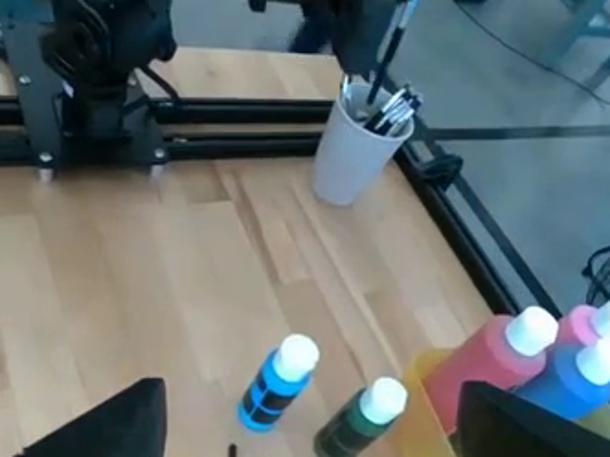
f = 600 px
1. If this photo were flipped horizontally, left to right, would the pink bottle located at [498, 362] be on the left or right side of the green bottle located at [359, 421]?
left
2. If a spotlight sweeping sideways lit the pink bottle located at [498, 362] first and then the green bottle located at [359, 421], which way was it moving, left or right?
left
